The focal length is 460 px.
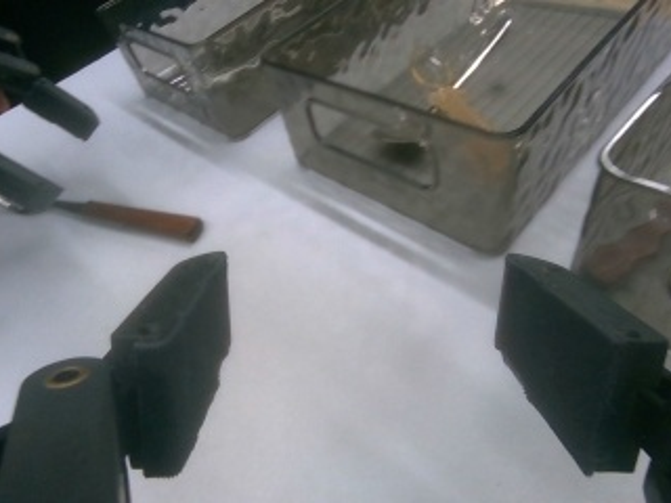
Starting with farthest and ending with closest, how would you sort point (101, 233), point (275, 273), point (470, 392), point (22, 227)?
1. point (22, 227)
2. point (101, 233)
3. point (275, 273)
4. point (470, 392)

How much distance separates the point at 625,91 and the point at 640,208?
0.15 meters

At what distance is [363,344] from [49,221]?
0.822 ft

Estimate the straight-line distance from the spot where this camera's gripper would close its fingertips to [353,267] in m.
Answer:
0.13

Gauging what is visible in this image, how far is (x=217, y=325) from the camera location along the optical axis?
0.293ft

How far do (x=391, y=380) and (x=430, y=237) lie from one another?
0.08m

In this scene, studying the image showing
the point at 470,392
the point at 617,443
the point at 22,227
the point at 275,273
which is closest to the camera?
the point at 617,443

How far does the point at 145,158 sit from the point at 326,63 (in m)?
0.16

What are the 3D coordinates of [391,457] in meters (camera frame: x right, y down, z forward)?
(0.022, 0.082, 0.180)

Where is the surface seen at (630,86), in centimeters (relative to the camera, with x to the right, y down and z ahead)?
(17.0, -9.5, 26.7)

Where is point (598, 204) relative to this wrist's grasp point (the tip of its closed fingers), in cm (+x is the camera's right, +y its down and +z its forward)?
(8.8, -2.3, 5.2)

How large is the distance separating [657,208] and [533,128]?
5.3 centimetres

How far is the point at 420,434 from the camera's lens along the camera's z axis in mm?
184

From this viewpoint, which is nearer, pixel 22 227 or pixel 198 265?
pixel 198 265

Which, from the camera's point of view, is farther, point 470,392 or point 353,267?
point 353,267

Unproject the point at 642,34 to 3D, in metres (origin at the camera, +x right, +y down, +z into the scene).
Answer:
(0.157, -0.111, 0.236)

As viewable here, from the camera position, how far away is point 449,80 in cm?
33.0

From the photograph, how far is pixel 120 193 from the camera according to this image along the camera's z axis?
324 millimetres

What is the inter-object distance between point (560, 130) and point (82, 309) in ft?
0.88

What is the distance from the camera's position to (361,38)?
0.992ft

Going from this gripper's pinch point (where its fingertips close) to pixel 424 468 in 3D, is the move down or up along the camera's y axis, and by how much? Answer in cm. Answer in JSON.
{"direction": "down", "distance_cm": 7.7}

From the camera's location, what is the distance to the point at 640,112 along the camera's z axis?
16.4 centimetres

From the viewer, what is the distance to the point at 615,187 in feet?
0.51

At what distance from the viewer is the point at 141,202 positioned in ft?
1.03

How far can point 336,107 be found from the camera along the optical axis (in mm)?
229

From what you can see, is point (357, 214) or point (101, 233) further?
point (101, 233)

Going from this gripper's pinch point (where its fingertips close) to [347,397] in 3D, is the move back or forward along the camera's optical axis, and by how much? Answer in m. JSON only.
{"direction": "forward", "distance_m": 0.087}
